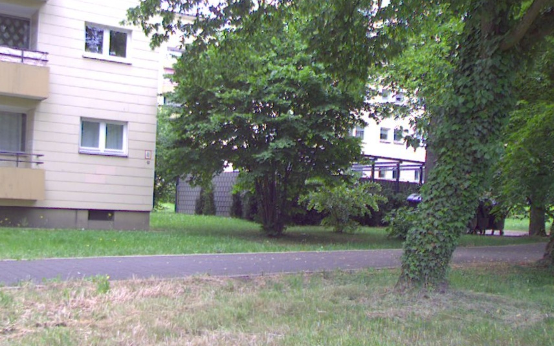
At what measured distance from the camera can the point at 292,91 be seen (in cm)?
1641

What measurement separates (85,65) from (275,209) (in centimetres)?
677

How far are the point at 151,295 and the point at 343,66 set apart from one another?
505 centimetres

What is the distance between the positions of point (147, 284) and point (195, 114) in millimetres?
11017

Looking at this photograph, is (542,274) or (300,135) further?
(300,135)

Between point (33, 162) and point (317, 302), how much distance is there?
1250 cm

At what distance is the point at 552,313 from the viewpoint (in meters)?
7.51

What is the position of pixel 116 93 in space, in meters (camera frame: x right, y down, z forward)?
(-4.69, -2.22, 18.53)

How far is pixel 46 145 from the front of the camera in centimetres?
1737

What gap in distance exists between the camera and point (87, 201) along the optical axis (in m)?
18.0

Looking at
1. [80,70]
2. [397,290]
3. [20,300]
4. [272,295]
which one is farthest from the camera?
[80,70]

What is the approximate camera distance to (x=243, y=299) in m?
6.93

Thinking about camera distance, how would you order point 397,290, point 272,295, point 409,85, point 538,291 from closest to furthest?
point 272,295 < point 397,290 < point 538,291 < point 409,85

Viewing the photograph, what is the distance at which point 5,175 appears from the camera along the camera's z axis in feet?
52.6

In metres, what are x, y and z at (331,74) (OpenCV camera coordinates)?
(0.80, -1.44, 9.95)

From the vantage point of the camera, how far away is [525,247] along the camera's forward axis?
58.2ft

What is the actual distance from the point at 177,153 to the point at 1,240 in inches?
239

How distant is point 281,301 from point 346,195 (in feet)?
49.2

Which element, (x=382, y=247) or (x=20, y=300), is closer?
(x=20, y=300)

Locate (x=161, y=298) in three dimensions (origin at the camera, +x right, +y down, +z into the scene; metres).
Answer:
(-1.24, 1.29, 6.72)

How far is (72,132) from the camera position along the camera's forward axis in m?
17.8

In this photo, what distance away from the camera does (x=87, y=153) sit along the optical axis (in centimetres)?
1801

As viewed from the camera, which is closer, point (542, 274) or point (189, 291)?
point (189, 291)
